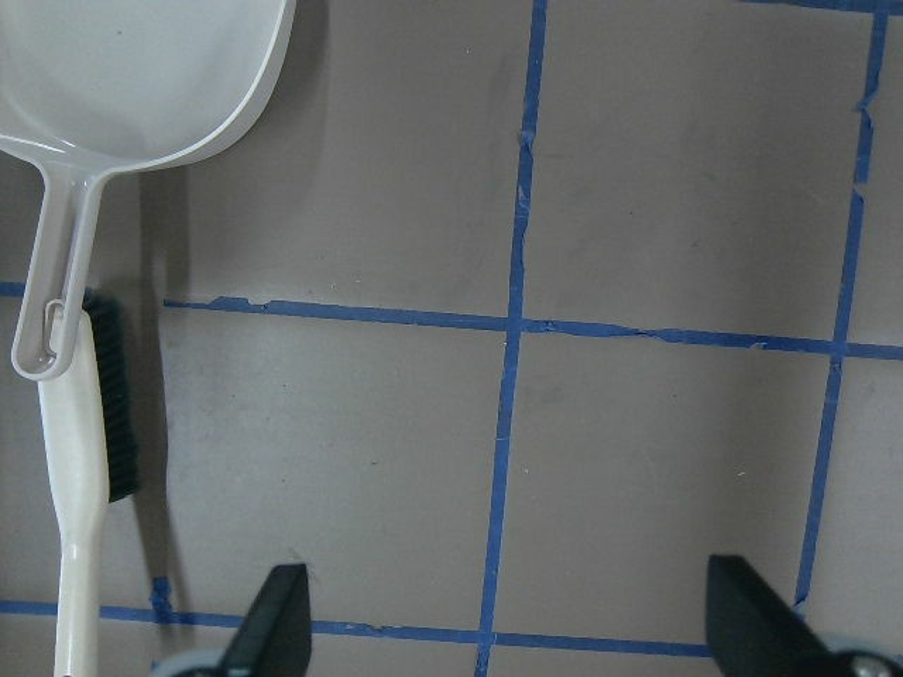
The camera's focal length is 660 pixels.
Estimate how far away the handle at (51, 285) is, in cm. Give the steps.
Real size ≈ 12.8 cm
Endpoints: (33, 378), (76, 166)
Size in pixels = sqrt((76 - 33)^2 + (378 - 166)^2) = 216 px
Depth = focal length * real size / size in pixels = 660 * 12.8 / 216 = 39.1 cm
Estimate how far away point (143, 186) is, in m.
0.455
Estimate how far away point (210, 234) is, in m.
0.459
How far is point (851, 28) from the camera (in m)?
0.445
